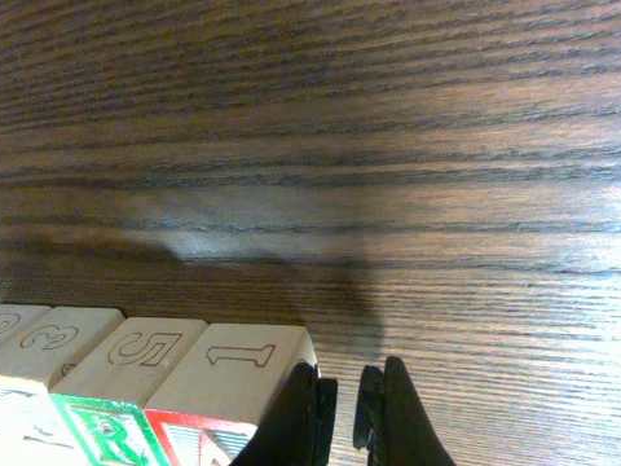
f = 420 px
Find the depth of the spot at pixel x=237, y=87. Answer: 3.3 in
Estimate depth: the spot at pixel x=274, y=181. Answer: 3.6 in
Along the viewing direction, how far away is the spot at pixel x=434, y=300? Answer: 3.6 in
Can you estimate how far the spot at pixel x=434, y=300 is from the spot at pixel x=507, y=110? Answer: 1.7 in
